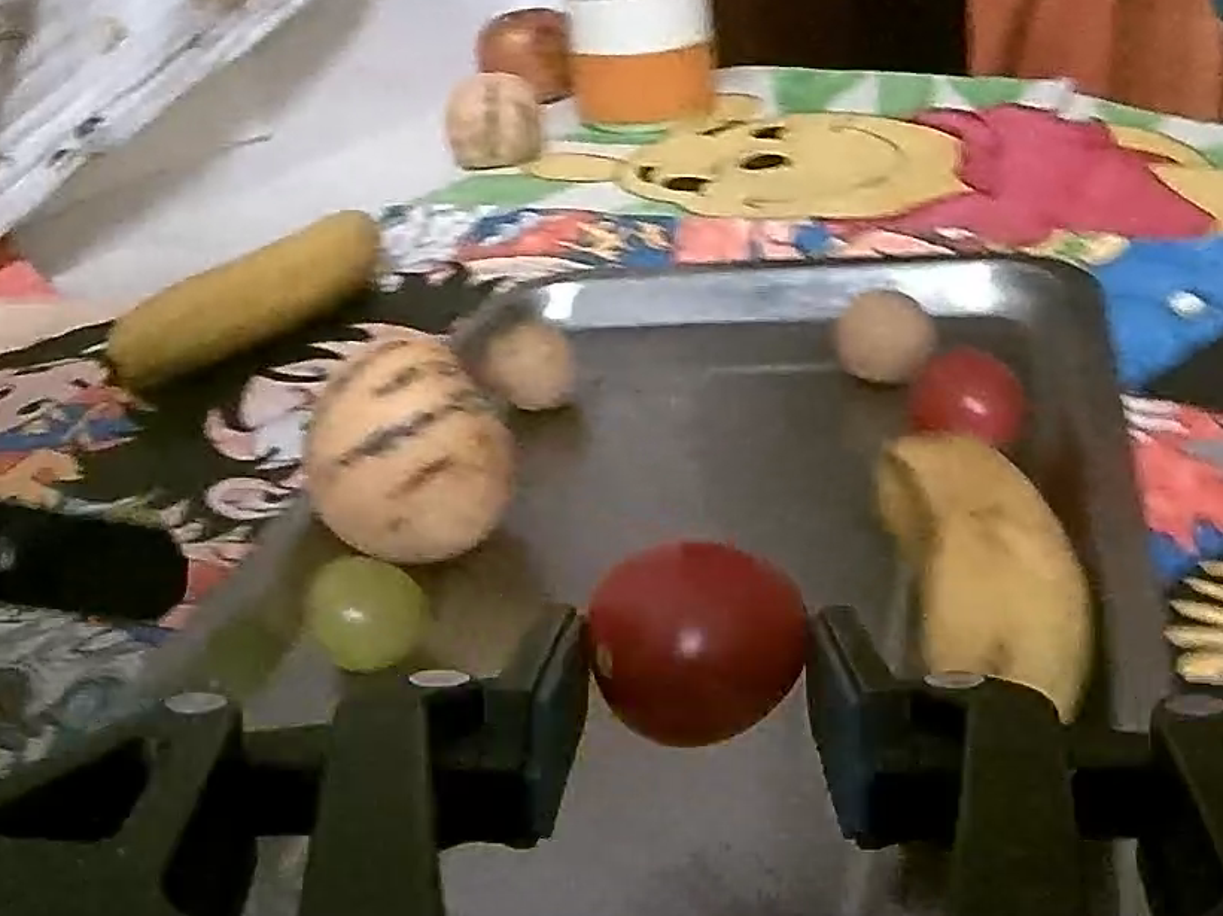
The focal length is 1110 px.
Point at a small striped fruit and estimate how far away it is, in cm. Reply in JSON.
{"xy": [493, 116], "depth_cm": 55.1}
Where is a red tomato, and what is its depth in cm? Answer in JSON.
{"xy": [696, 641], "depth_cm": 13.2}
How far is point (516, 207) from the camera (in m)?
0.51
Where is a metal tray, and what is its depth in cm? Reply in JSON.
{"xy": [684, 414], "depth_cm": 31.6}
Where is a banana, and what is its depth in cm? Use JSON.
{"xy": [989, 568], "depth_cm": 18.9}
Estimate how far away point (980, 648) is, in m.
0.18
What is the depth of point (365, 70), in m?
0.64
